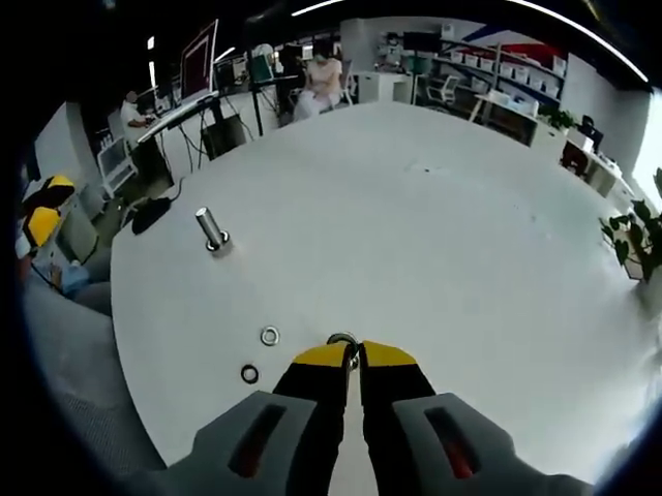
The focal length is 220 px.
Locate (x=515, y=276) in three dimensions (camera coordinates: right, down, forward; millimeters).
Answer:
(209, 39, 214)

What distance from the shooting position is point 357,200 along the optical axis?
0.313 metres

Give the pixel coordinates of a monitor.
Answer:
(204, 60)

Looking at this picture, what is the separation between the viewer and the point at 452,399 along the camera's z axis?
49 millimetres

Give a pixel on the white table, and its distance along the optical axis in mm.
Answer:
(434, 227), 272 mm

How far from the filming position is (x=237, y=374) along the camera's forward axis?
0.154m

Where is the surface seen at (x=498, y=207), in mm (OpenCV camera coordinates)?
(253, -65, 305)

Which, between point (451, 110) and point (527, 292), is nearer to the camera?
point (527, 292)

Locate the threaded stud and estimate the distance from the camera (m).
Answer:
(212,229), 0.223 m

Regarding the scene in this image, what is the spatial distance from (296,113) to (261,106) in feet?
1.210

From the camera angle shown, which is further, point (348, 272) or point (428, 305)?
point (348, 272)

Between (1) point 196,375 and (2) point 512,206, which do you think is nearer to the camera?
(1) point 196,375

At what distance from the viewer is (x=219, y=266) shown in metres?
0.238

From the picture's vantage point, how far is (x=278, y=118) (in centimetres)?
192.8

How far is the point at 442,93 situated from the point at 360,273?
171.48 inches

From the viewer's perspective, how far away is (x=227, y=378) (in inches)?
5.90

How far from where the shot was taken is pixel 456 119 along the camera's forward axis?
0.693m

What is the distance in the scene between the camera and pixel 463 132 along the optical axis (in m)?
0.569

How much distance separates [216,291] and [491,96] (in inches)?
129.88

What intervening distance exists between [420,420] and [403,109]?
95.0 centimetres

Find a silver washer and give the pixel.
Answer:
[343, 342]
